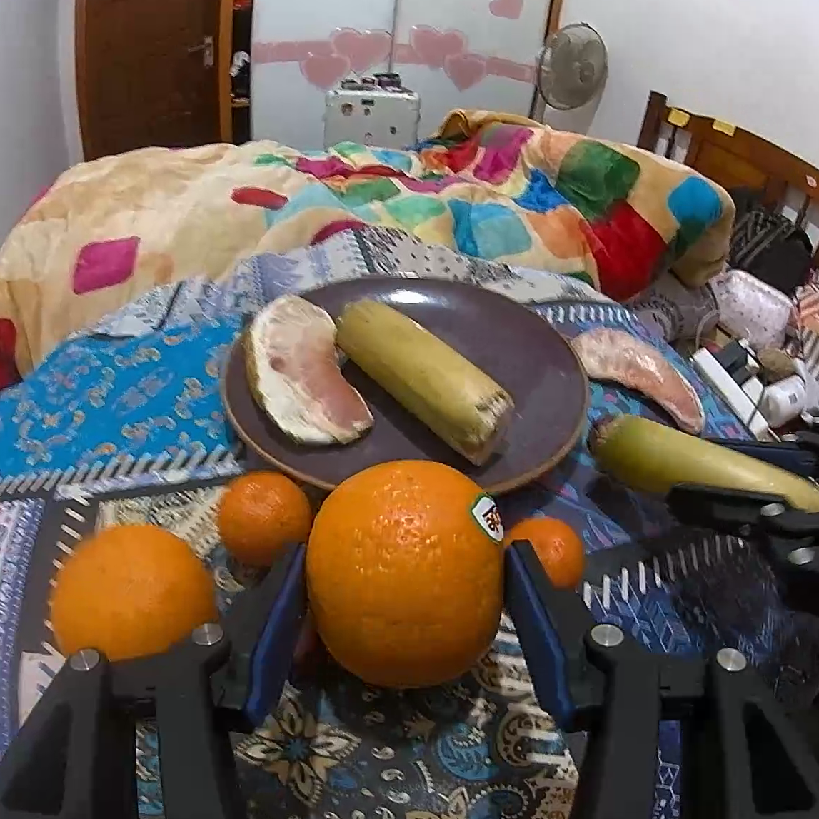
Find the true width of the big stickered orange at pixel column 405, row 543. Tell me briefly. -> Width-wise, the big stickered orange at pixel column 405, row 543 comes in at 48 mm.
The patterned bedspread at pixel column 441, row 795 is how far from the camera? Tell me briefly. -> The patterned bedspread at pixel column 441, row 795 appears at a camera distance of 106 mm.
